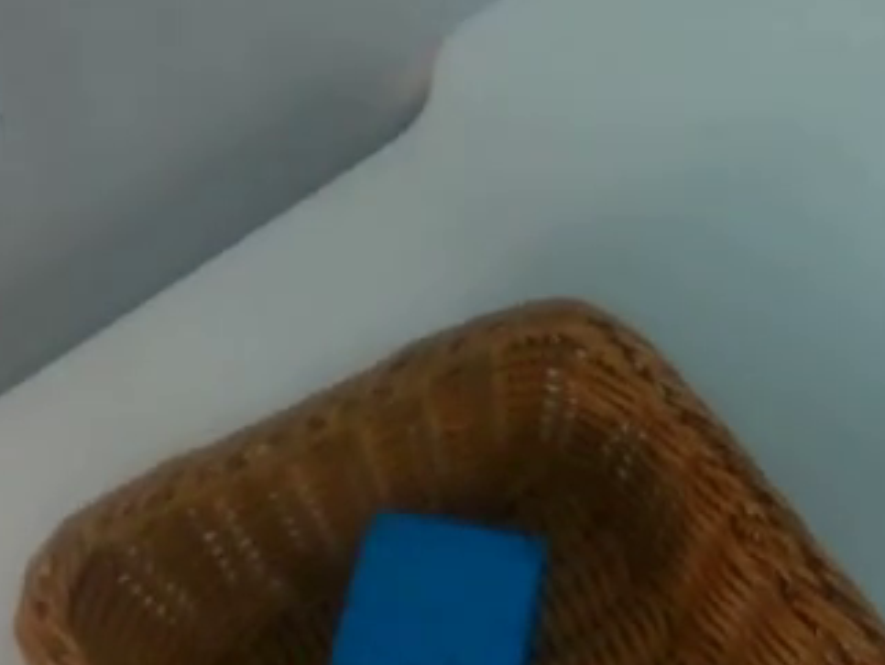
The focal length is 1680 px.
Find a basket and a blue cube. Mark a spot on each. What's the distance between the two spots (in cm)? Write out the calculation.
Basket: at (108, 572), depth ~ 46.4 cm
Blue cube: at (435, 633), depth ~ 45.2 cm
Difference across the image ~ 9.2 cm
Depth difference = 46.4 - 45.2 = 1.2 cm
Straight-line distance = sqrt(difference across the image**2 + depth difference**2) = sqrt(9.2**2 + 1.2**2) = 9.3 cm
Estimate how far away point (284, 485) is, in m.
0.490
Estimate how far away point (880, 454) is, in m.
0.575
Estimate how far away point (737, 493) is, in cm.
48.6
